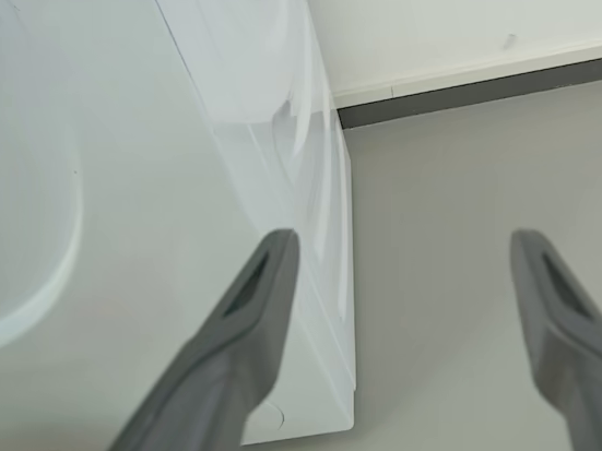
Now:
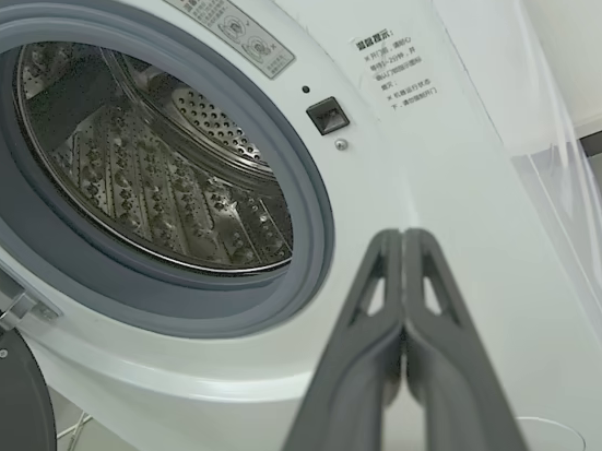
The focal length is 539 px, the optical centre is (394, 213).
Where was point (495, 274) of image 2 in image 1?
[182, 230]
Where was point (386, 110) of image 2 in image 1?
out of view
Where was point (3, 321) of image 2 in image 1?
out of view
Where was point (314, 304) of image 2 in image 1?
out of view
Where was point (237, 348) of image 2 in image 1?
out of view
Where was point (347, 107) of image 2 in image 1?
out of view
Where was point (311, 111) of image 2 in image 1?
out of view
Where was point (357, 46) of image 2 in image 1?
out of view
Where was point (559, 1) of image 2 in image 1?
out of view
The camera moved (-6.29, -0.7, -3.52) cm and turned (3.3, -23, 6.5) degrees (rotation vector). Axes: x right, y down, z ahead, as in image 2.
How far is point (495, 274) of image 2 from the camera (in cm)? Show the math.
Same point in image 1: (182, 230)
Lens distortion: small
Without the rotation = (182, 230) rotated by (-3.3, 23, -6.5) degrees = (412, 270)
Disparity in x = 412 − 495 = -83 px
Pixels from centre = 412 − 394 = 18 px
Depth = (focal length × move right − pixels from centre × move ahead) ÷ disparity = (539 × (-6.29) − 18 × (-3.52)) ÷ (-83) = (-3390.31 − (-63.36)) ÷ (-83) = -3326.95 ÷ (-83) = 40.1 cm
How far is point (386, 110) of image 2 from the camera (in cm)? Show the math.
Same point in image 1: out of view, so can't triangulate
Depth ≈ 32.7 cm
